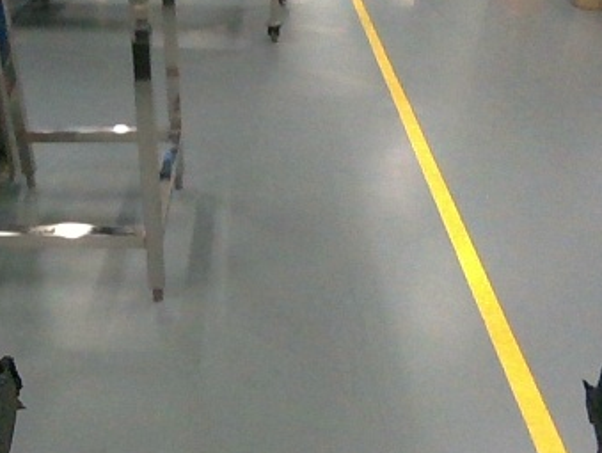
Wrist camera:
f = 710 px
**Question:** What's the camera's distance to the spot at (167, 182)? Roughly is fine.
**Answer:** around 185 centimeters

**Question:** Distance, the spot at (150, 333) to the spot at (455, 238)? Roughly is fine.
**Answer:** around 91 centimeters

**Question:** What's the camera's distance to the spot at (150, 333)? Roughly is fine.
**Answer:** around 162 centimeters

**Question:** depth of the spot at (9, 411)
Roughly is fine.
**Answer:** around 10 centimeters

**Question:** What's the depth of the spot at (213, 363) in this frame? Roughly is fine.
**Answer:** around 155 centimeters

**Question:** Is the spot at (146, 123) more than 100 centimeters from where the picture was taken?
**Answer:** yes

